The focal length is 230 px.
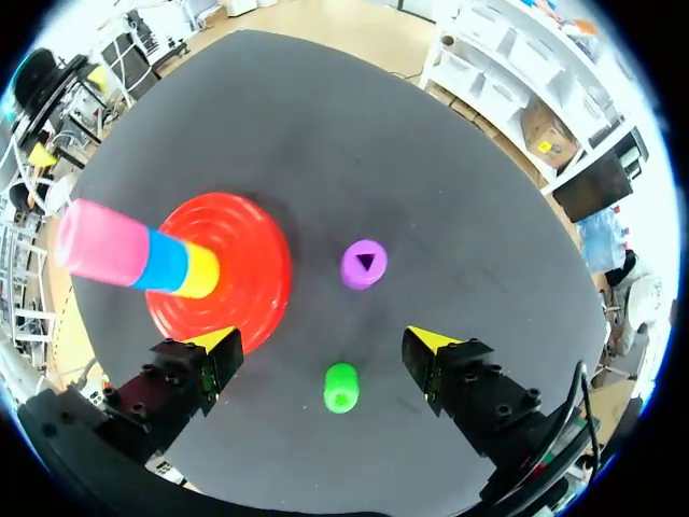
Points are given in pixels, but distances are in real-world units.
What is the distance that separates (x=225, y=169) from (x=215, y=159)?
0.03 m

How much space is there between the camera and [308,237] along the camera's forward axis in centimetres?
21.9

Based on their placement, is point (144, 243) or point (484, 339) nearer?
point (144, 243)

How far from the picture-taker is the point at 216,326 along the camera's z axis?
18.0 cm

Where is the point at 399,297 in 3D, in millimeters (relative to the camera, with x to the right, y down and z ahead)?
(65, 44, 205)

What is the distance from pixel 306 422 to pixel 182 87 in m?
0.58

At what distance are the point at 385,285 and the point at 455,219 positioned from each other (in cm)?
10.8

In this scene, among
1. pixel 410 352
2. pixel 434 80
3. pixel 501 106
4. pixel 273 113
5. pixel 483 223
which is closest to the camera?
pixel 410 352

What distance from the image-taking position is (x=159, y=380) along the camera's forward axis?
5.1cm

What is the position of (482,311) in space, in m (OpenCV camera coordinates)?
(0.163, 0.065, 0.198)

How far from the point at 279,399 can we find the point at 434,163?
0.31m

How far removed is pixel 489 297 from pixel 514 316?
0.162ft

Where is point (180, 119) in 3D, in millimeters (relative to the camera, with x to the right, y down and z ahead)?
(-248, -219, 267)

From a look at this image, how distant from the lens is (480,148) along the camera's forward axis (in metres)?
0.24

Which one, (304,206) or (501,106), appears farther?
(501,106)

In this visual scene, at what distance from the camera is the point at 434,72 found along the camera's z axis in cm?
101.5

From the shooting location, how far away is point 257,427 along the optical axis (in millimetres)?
179

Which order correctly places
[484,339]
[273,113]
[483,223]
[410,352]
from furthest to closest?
[273,113] → [483,223] → [484,339] → [410,352]

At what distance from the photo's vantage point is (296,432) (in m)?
0.18

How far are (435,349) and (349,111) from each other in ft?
0.92

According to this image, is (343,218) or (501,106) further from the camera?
(501,106)

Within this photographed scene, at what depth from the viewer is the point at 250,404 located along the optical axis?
18.5cm

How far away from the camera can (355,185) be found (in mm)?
229
